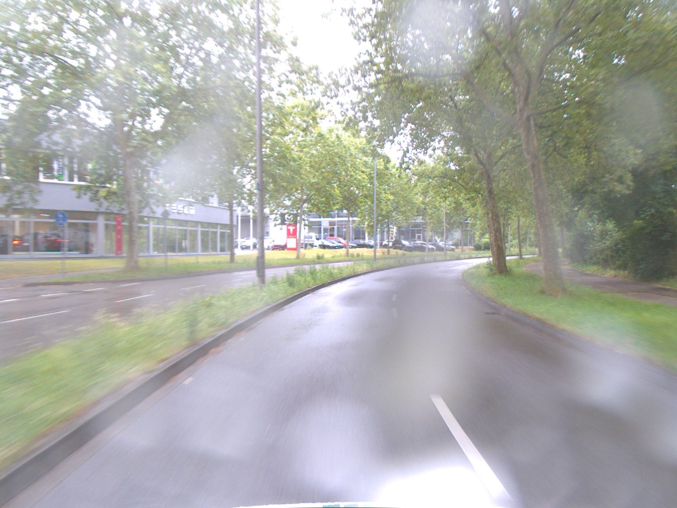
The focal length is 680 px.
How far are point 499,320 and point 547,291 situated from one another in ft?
18.3

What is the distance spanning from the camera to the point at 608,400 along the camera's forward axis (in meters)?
7.27

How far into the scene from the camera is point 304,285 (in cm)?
2416

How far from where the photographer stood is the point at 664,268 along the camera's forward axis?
31055mm

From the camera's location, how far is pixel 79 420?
17.3 ft

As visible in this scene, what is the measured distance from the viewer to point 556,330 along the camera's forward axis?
527 inches

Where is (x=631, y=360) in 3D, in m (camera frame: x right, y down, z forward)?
(4.13, 1.44, 9.62)

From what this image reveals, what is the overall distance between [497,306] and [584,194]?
13.7 metres

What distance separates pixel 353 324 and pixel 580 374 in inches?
232

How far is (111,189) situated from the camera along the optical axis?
133 ft

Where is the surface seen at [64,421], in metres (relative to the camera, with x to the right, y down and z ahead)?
(-2.06, 1.20, 5.16)

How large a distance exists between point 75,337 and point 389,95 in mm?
19942

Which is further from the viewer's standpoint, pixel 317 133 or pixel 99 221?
pixel 317 133

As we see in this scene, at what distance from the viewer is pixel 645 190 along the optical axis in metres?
28.7

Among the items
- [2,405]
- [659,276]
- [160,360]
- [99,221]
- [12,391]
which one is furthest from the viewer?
[99,221]

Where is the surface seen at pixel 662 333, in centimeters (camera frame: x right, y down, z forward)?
(526, 123, 1108)

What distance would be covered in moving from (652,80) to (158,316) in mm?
14934

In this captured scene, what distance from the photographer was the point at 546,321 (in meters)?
14.3

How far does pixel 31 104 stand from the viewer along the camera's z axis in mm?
27935

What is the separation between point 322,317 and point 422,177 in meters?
32.2

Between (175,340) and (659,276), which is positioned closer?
(175,340)

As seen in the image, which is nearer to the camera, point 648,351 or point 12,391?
point 12,391

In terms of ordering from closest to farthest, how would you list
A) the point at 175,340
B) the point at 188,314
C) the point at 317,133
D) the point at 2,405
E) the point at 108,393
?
the point at 2,405 < the point at 108,393 < the point at 175,340 < the point at 188,314 < the point at 317,133
